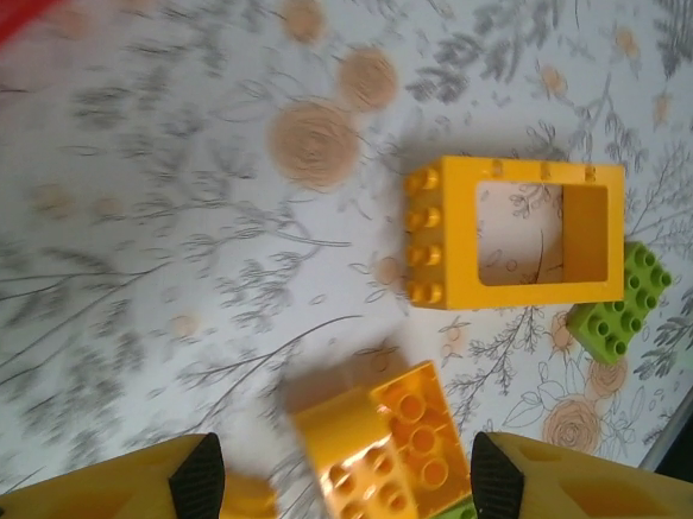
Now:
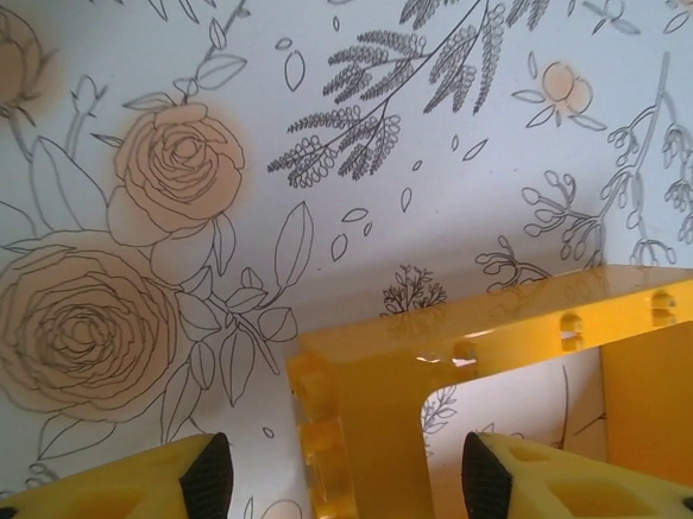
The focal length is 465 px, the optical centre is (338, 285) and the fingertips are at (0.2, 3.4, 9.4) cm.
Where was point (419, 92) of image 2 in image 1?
[479, 66]
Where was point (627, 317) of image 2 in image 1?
[572, 173]
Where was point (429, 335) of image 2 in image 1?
[480, 159]
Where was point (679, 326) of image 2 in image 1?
[599, 186]
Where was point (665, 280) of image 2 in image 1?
[593, 165]
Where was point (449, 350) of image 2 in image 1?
[490, 163]
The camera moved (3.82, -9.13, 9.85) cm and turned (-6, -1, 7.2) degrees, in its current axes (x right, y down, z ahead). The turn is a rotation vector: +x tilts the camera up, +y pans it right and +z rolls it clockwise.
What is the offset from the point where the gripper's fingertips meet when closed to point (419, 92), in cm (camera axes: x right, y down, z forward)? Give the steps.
Match in image 1: (479, 66)
Lens distortion: small
Corrected for the turn = (479, 66) rotated by (6, 1, -7.2) degrees = (463, -16)
Shift in y = -16 − 92 = -108 px
Pixels from centre = -16 − 285 = -301 px
Depth = (focal length × move down − pixels from centre × move ahead) ÷ shift = (465 × (-9.13) − (-301) × 9.85) ÷ (-108) = (-4245.45 − (-2964.85)) ÷ (-108) = -1280.6 ÷ (-108) = 11.9 cm
Right of the camera = (x − centre x) × depth ÷ focal length = (419 − 338) × 11.9 ÷ 465 = 2.1 cm
Down from the camera = (y − centre y) × depth ÷ focal length = (92 − 285) × 11.9 ÷ 465 = -4.9 cm
Offset = (right, down, depth) − fingertips = (2.1, -4.9, 11.9) − (0.2, 3.4, 9.4) = (1.9, -8.3, 2.5) cm
Would closing now pinch that exact spot? no
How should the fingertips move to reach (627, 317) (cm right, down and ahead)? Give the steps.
Match in image 1: (572, 173)
Lens distortion: small
Corrected for the turn = (572, 173) rotated by (6, 1, -7.2) degrees = (571, 88)
Shift in y = 88 − 317 = -229 px
Pixels from centre = 88 − 285 = -197 px
Depth = (focal length × move down − pixels from centre × move ahead) ÷ shift = (465 × (-9.13) − (-197) × 9.85) ÷ (-229) = (-4245.45 − (-1940.45)) ÷ (-229) = -2305 ÷ (-229) = 10.1 cm
Right of the camera = (x − centre x) × depth ÷ focal length = (627 − 338) × 10.1 ÷ 465 = 6.3 cm
Down from the camera = (y − centre y) × depth ÷ focal length = (317 − 285) × 10.1 ÷ 465 = 0.7 cm
Offset = (right, down, depth) − fingertips = (6.3, 0.7, 10.1) − (0.2, 3.4, 9.4) = (6.1, -2.7, 0.7) cm
Would closing now pinch that exact spot? no
